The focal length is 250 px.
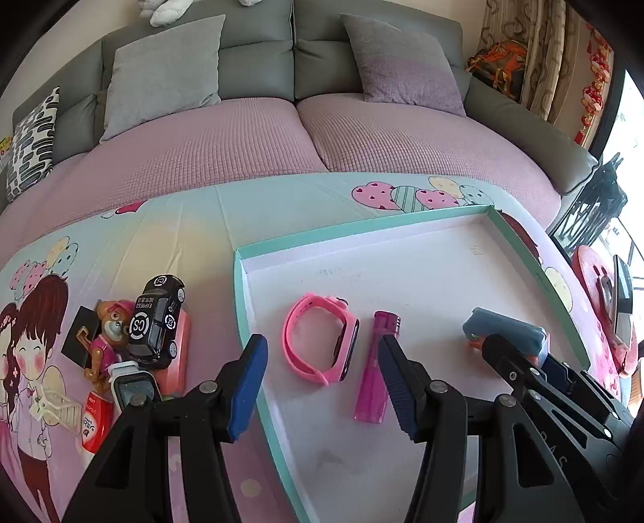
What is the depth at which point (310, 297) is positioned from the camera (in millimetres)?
175

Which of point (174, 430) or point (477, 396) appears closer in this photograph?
point (174, 430)

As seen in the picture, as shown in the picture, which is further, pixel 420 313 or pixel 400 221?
pixel 400 221

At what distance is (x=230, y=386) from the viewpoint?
77 millimetres

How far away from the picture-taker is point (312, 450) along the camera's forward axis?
12.8 cm

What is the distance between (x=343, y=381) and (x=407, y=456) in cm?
7.1

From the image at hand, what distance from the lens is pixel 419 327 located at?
0.180 m

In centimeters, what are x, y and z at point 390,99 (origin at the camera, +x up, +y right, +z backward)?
(51.8, 20.3, -56.4)

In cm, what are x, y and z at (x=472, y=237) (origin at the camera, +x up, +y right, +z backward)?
(4.5, 17.4, -24.3)

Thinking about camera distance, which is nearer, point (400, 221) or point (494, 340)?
point (494, 340)

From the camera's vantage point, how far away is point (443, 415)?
0.199ft

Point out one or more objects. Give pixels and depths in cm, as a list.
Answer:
- bench (181, 225): 23.2 cm

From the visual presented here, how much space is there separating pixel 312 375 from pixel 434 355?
0.094 meters

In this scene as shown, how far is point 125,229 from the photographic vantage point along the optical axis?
8.93 inches

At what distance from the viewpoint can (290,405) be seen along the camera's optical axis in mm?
145

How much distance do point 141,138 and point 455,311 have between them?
0.679 metres

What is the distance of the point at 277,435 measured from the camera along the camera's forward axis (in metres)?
0.131

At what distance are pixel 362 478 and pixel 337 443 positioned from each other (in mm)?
31
